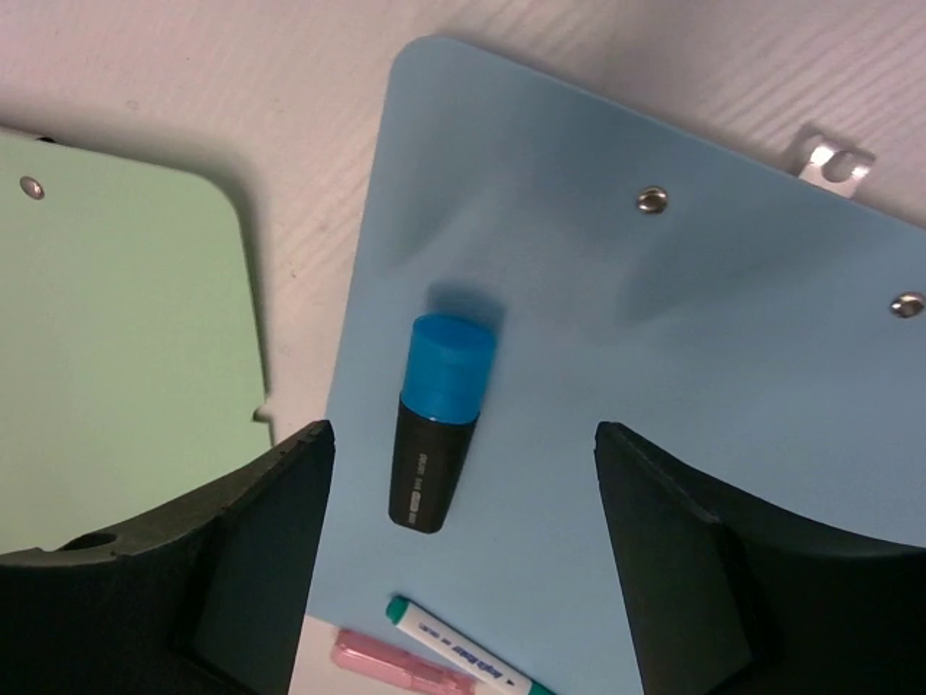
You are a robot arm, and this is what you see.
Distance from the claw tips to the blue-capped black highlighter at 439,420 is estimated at 3.8 cm.
